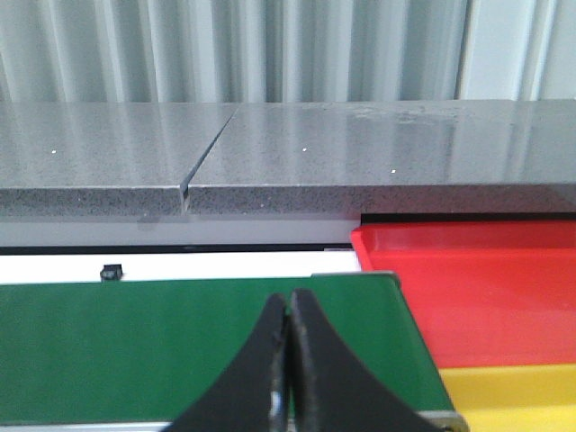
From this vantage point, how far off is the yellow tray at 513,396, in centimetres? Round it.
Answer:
That's 33 centimetres.
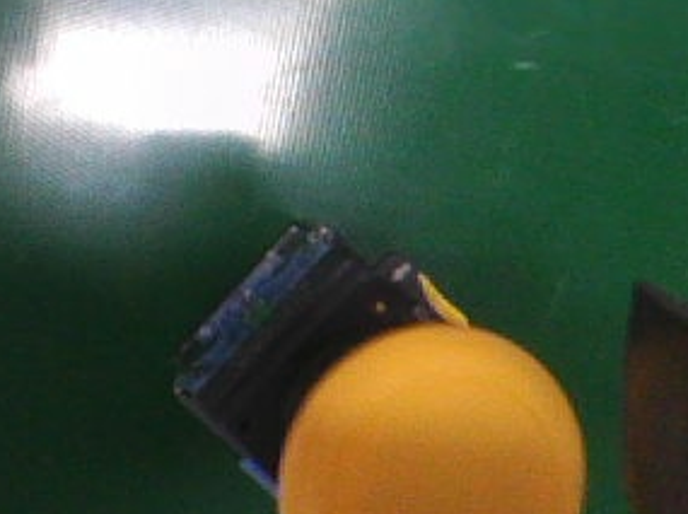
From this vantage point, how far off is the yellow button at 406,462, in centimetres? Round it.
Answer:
That's 14 centimetres.
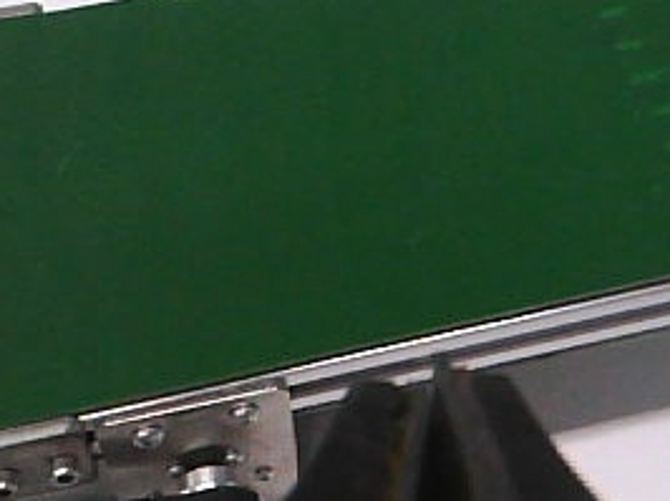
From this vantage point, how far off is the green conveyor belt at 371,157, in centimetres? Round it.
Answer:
That's 37 centimetres.
